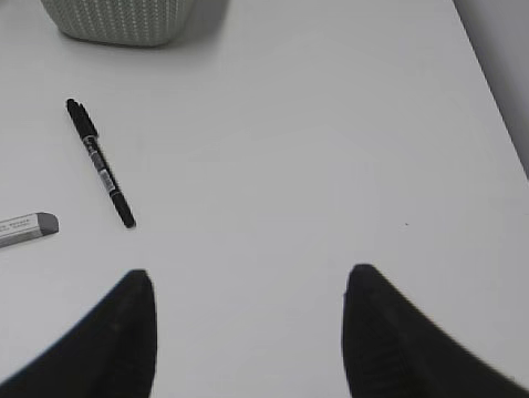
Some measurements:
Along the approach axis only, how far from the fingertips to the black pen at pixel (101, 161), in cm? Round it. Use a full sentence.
The forward distance from the fingertips along the tool axis to the black pen at pixel (101, 161) is 30 cm.
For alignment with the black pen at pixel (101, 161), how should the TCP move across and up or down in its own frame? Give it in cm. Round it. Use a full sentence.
To line the gripper up with the black pen at pixel (101, 161) in its own frame, it should move 11 cm left and 8 cm down.
